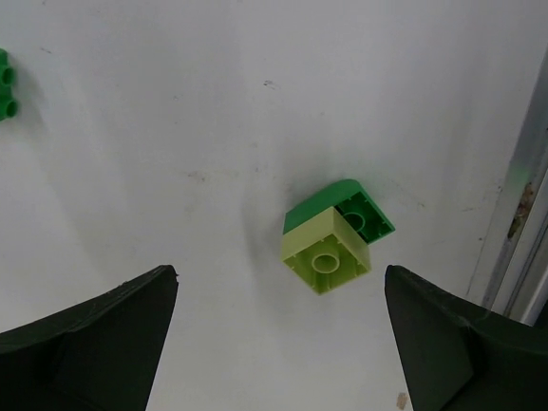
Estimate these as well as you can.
Which side edge of the image, left or right, would the bright dark green plastic brick @ x=1, y=106 reach if pushed sideways along the longest route out? -> Right
To wedge a folded napkin into the gap between the bright dark green plastic brick @ x=1, y=106 and the pale yellow-green plastic brick @ x=324, y=251, which side of the pale yellow-green plastic brick @ x=324, y=251 should it go against, from the camera's view: left or right? -> Left
